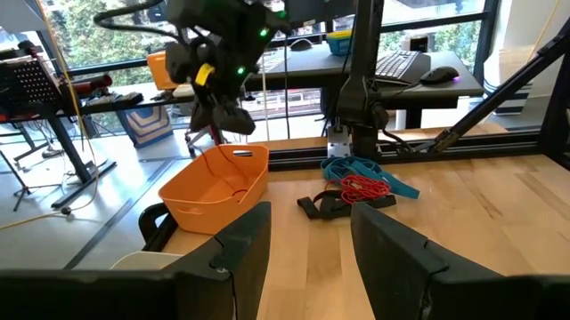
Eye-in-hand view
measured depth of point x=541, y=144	0.56 m
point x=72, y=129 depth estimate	2.97 m
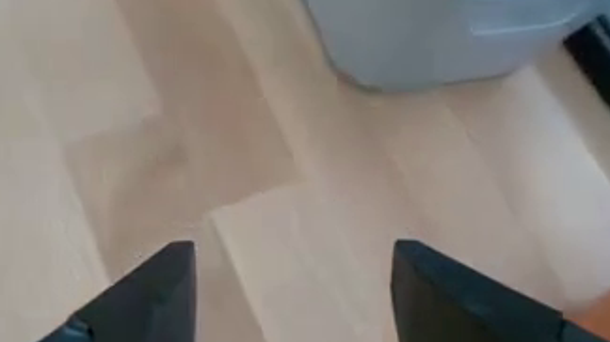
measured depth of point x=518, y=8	0.27 m
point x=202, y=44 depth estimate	0.29 m
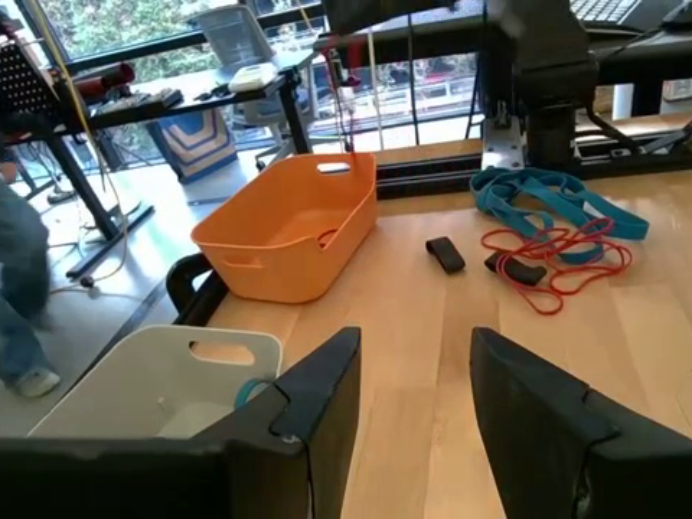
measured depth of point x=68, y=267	2.75 m
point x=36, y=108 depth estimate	2.00 m
